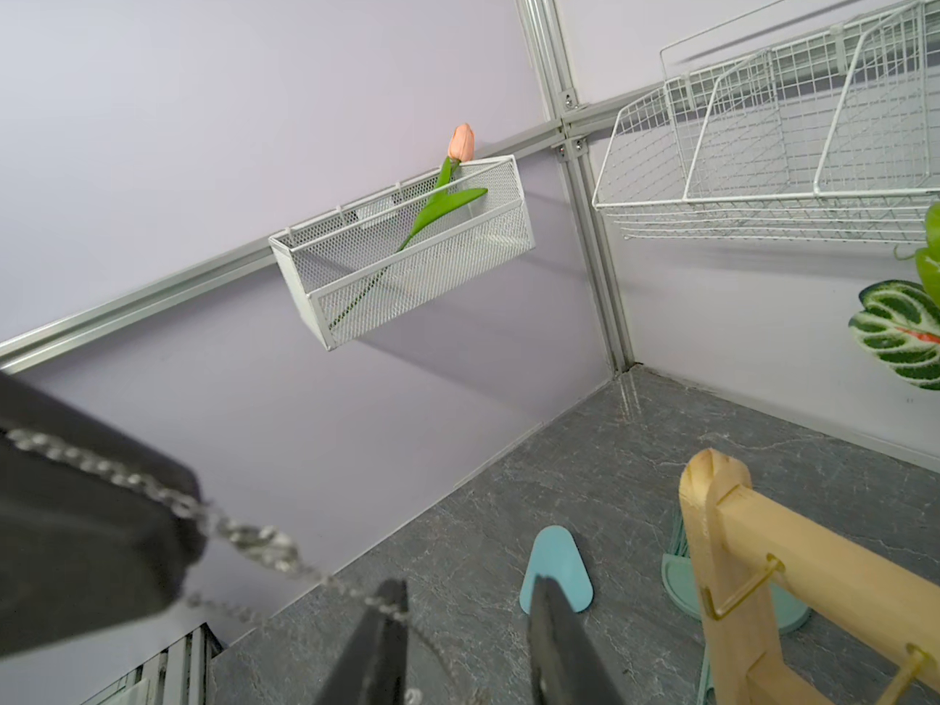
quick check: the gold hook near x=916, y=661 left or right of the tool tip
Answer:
right
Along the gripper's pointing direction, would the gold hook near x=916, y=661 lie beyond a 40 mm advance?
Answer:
nope
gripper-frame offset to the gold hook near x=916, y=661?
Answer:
118 mm to the right / 41 mm down / 17 mm forward
